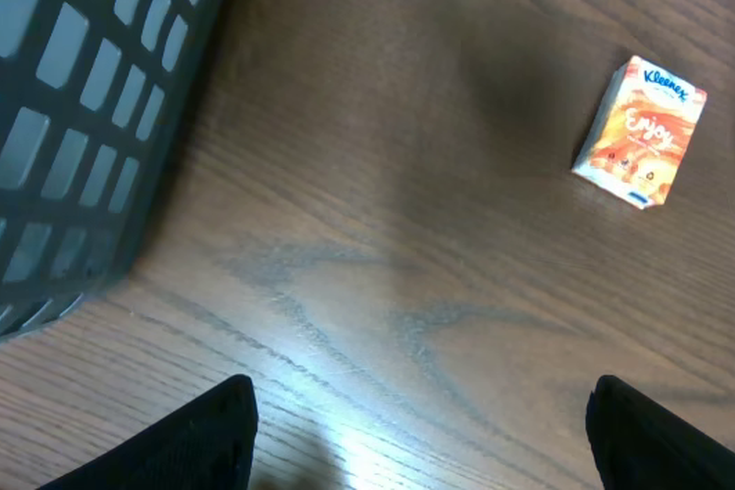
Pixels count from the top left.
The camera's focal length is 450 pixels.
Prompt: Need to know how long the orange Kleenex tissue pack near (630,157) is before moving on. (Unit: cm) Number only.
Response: 7.5

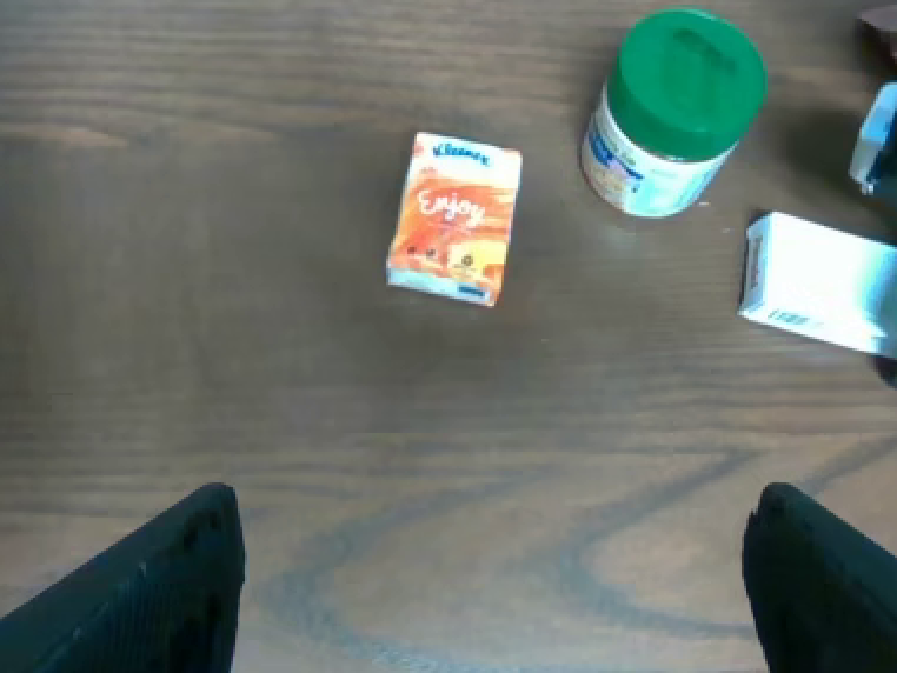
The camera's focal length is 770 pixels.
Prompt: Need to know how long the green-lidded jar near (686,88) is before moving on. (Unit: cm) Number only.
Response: 9.8

